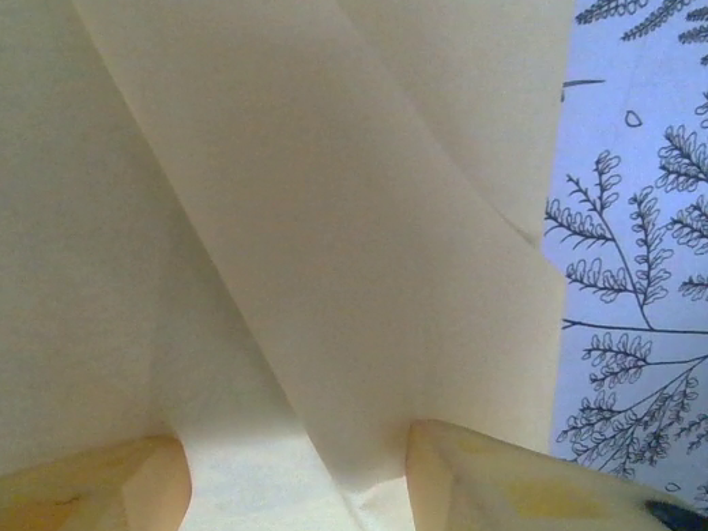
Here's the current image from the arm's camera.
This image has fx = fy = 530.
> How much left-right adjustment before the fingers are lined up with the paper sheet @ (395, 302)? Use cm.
Right by 1.9 cm
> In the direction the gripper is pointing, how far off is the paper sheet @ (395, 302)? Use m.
0.010 m
